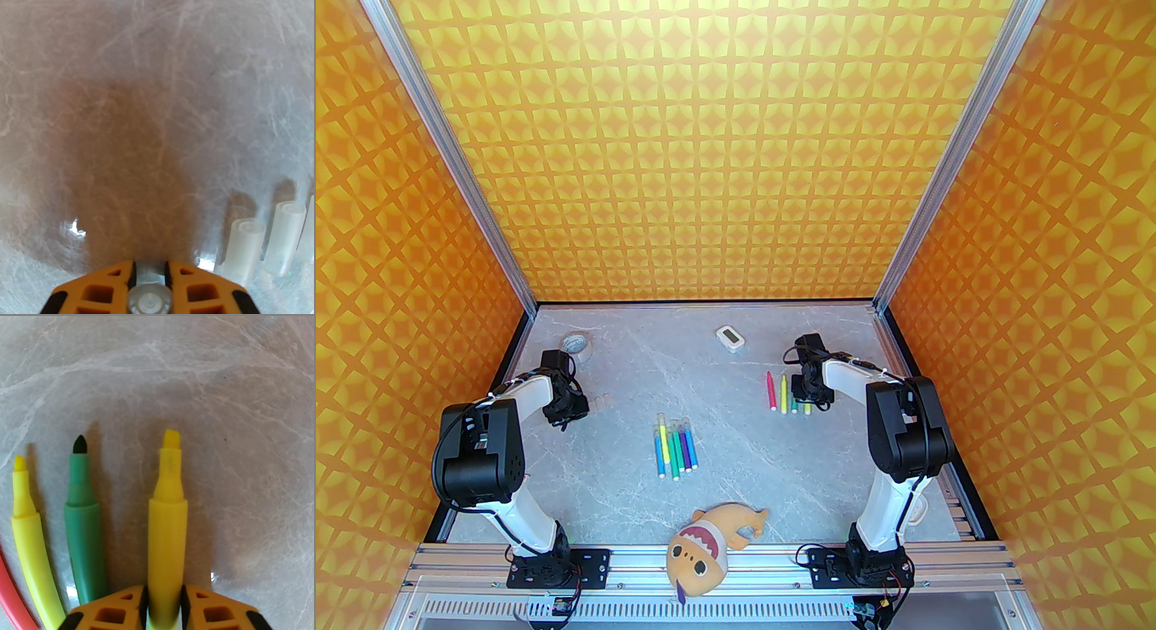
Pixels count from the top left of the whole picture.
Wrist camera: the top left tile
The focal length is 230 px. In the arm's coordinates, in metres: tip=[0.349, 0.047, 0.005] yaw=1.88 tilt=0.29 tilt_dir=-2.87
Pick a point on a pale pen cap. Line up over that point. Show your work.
Pale pen cap: at (148, 302)
Spot straight below the gripper: (133, 258)
Gap right in the picture ≈ 0.004 m
Gap up in the picture ≈ 0.004 m
Picture right, in the arm's axes = (cos(yaw), sin(yaw)) = (cos(1.88), sin(1.88)) = (-0.304, 0.953)
Picture up, in the arm's axes = (-sin(yaw), cos(yaw)) = (-0.953, -0.304)
Move = gap right * picture right + gap up * picture up = 0.004 * (-0.304, 0.953) + 0.004 * (-0.953, -0.304) = (-0.005, 0.003) m
Target = tip + move = (0.349, 0.047) + (-0.005, 0.003) = (0.344, 0.050) m
Length of the move = sqrt((-0.005)^2 + 0.003^2) = 0.006 m
Lined up before moving (within 0.02 m)? 0.006 < 0.02, so yes
